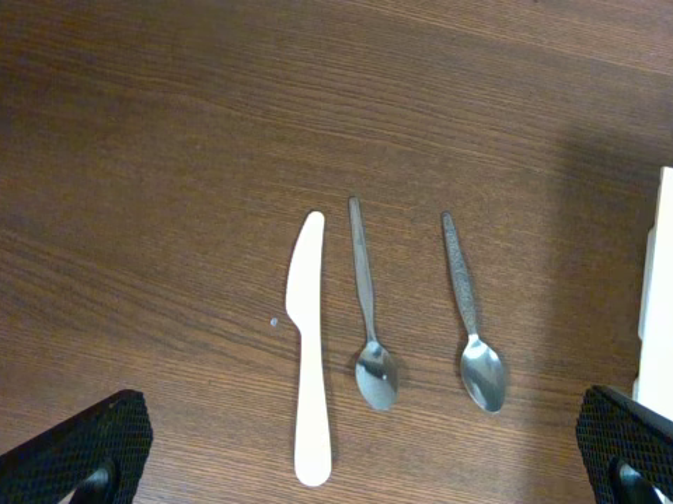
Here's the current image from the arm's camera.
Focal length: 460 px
Q: If this photo were mirrored left-to-right, would the white knife at x=304, y=272 appear on the left or right of the steel spoon at x=483, y=370?
A. right
B. left
A: A
Q: From the camera's view, which side of the gripper is the white knife at x=304, y=272 on, right or left?
A. left
B. right
A: A
Q: Suppose the photo is turned upside down. Does the white knife at x=304, y=272 end up nearer the top than the steel spoon at x=483, y=370?
A. yes
B. no
A: B
Q: Which of the white knife at x=304, y=272 or the steel spoon at x=483, y=370 leaves more empty space between itself and the bottom of the image?
A. the steel spoon
B. the white knife
A: B
